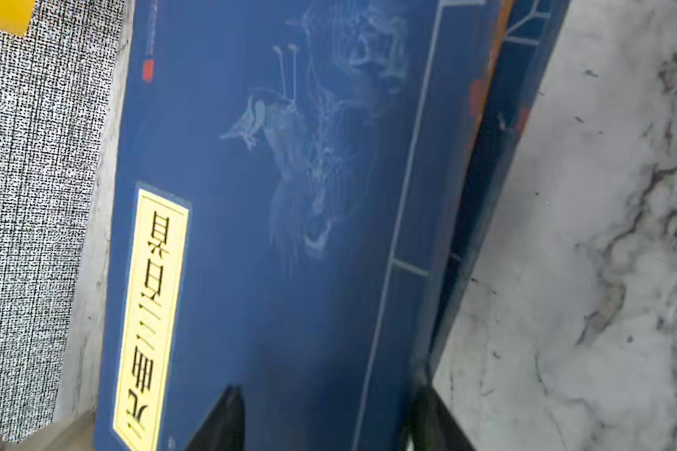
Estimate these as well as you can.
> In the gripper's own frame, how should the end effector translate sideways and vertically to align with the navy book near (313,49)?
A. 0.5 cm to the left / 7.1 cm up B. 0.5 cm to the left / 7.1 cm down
A
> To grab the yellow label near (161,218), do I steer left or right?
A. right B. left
B
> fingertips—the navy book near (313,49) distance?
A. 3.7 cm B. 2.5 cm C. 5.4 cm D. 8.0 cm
D
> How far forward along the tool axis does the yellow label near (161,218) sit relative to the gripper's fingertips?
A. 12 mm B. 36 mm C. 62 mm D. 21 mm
C
